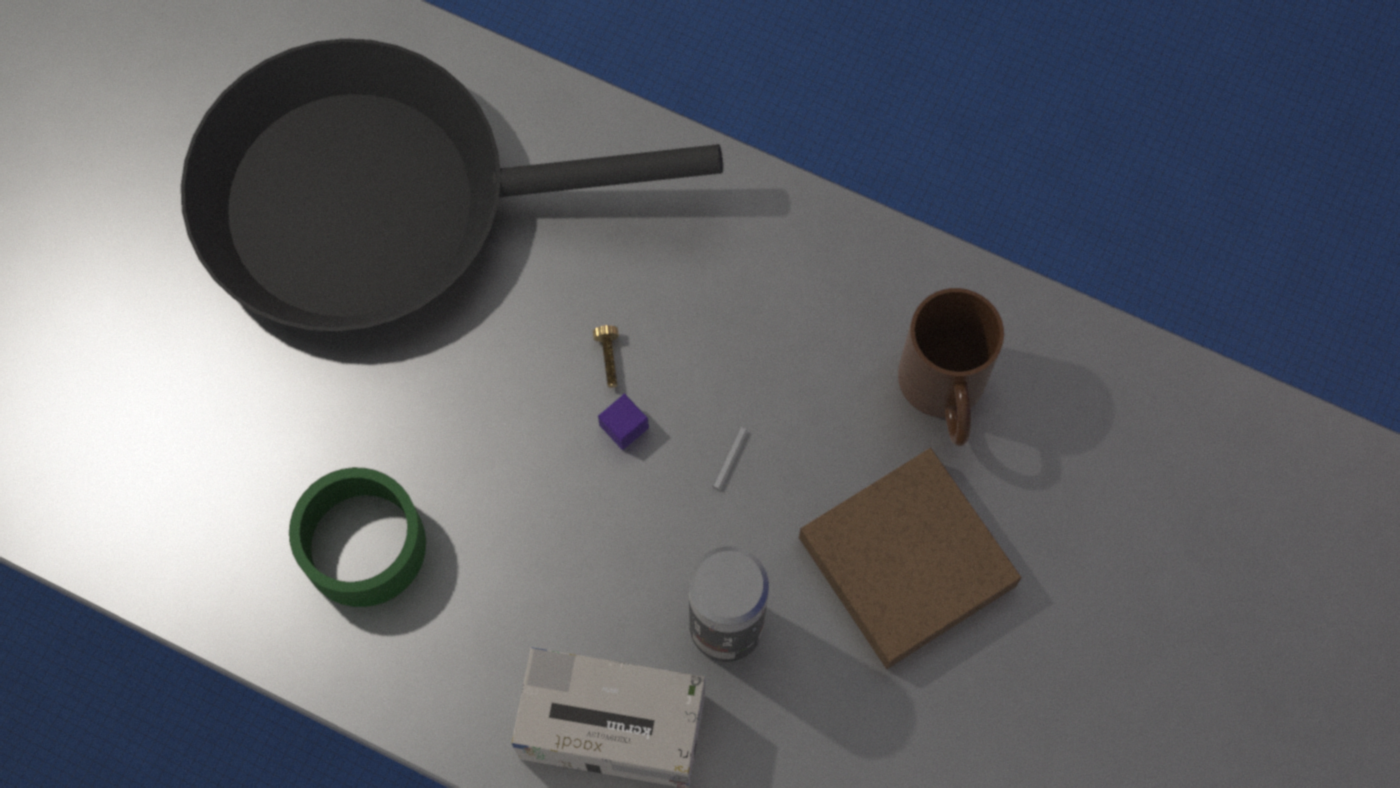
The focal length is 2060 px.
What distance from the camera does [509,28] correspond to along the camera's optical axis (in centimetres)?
257.4

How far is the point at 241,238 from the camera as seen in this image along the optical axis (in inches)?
61.92

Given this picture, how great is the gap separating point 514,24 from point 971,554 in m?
1.319

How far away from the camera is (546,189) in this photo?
1.544 metres

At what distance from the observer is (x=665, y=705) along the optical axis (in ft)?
4.569

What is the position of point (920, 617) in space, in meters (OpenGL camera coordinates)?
(0.156, -0.158, -1.454)

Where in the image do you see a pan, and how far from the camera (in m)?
(362, 183), 1.587 m

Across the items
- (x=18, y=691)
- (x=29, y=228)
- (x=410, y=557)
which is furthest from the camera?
(x=18, y=691)

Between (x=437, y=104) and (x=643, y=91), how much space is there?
0.975m

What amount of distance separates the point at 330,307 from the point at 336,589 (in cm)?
23.3

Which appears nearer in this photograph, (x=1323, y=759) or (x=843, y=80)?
(x=1323, y=759)

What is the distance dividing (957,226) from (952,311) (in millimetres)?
1009

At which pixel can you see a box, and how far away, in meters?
[909, 557], 1.468 meters

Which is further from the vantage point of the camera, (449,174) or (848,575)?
(449,174)

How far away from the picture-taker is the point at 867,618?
145.4 centimetres

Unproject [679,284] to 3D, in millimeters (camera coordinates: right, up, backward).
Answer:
(-16, 83, -1566)

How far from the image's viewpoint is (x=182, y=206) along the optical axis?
153.7 cm

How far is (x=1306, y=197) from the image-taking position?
250.2 cm

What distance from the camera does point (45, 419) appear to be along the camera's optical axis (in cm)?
153.1
